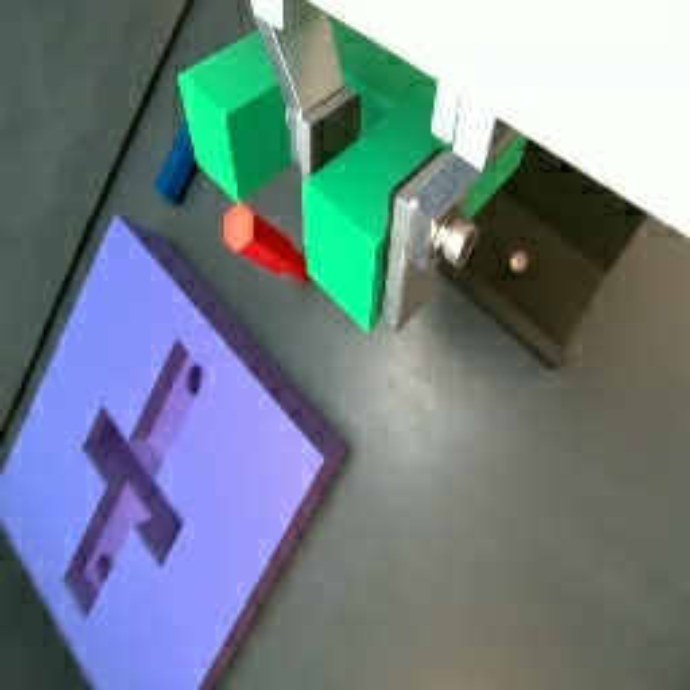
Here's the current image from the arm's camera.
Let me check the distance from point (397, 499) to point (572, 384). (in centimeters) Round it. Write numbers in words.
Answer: Thirteen centimetres.
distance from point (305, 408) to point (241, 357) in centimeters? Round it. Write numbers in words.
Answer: Six centimetres.
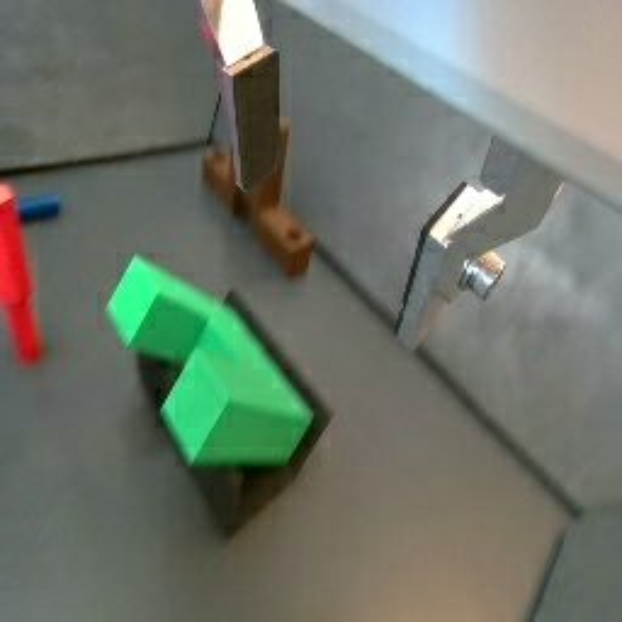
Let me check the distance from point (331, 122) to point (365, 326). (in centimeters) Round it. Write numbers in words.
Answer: Twenty-two centimetres.
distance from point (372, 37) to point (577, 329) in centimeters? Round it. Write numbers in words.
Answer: Thirty-four centimetres.
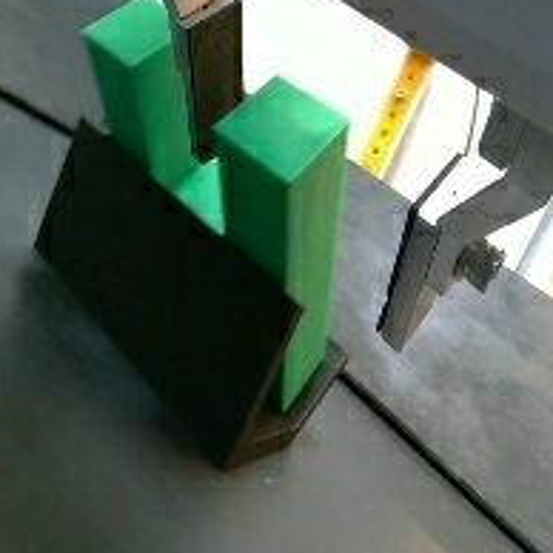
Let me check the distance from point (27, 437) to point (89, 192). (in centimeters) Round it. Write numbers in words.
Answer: Ten centimetres.
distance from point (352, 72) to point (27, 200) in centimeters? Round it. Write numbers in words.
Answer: Forty-seven centimetres.
